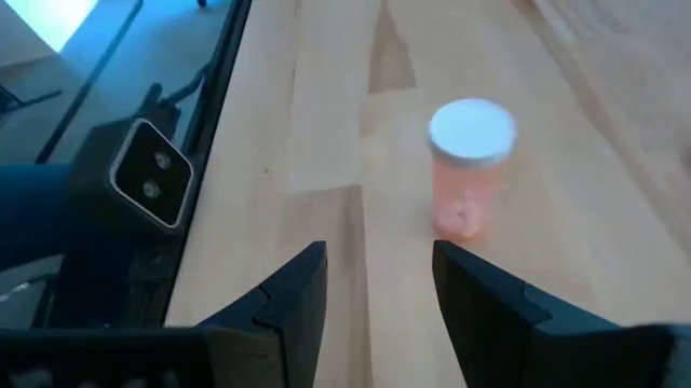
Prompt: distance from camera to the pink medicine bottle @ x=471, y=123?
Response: 11.3 centimetres

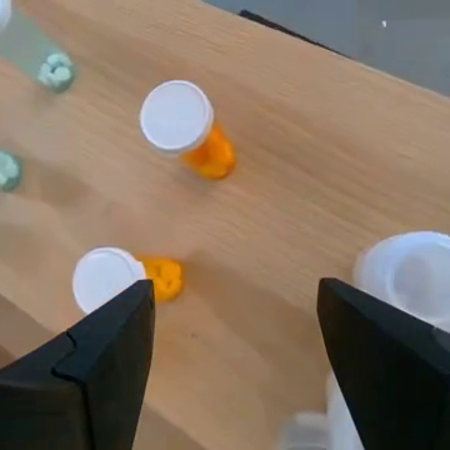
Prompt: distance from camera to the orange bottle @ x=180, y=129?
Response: 14.4 centimetres

